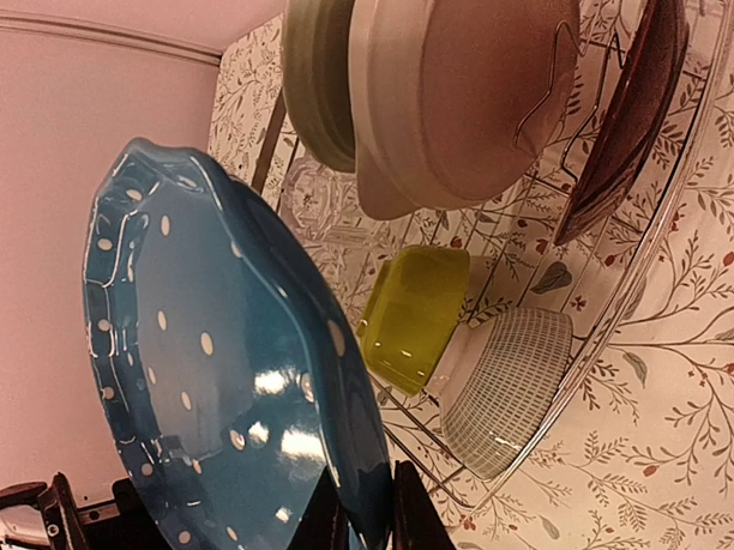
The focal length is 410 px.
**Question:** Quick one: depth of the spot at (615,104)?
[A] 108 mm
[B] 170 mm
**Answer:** [A] 108 mm

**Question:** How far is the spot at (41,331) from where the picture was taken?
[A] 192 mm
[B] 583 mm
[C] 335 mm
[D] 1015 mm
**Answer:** [B] 583 mm

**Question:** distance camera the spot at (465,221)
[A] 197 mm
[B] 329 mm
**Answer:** [B] 329 mm

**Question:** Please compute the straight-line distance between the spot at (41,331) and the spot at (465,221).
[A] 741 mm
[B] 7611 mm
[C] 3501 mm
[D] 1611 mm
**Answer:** [A] 741 mm

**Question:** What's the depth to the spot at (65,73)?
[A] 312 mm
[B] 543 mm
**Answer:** [B] 543 mm

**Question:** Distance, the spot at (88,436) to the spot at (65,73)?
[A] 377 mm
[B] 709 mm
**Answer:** [B] 709 mm

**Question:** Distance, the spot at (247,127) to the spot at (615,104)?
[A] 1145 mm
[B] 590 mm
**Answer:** [B] 590 mm

